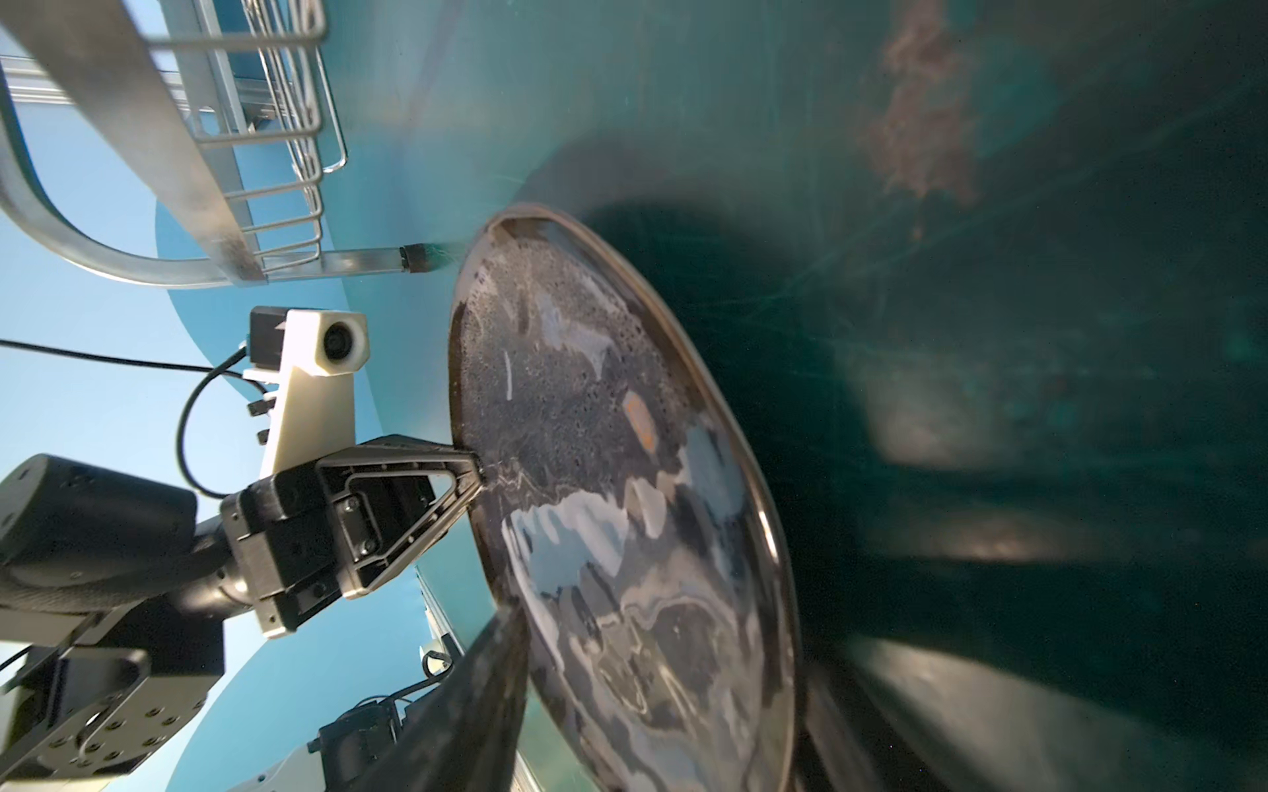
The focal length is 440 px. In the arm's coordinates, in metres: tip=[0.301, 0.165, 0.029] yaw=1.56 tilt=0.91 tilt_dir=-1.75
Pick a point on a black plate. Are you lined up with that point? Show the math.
Black plate: pixel (618, 480)
Where the gripper would land if lowered straight down: (656, 598)
Gap right in the image ≈ -0.016 m
Gap up in the image ≈ 0.020 m
Image right, in the arm's axes = (cos(yaw), sin(yaw)) = (cos(1.56), sin(1.56)) = (0.011, 1.000)
Image up, in the arm's axes = (-sin(yaw), cos(yaw)) = (-1.000, 0.011)
Move = gap right × image right + gap up × image up = -0.016 × (0.011, 1.000) + 0.020 × (-1.000, 0.011) = (-0.020, -0.016) m
Target = tip + move = (0.301, 0.165) + (-0.020, -0.016) = (0.281, 0.149) m
Length of the move = √((-0.020)² + (-0.016)²) = 0.026 m
Lined up (within 0.02 m)? 0.026 ≥ 0.02, so no
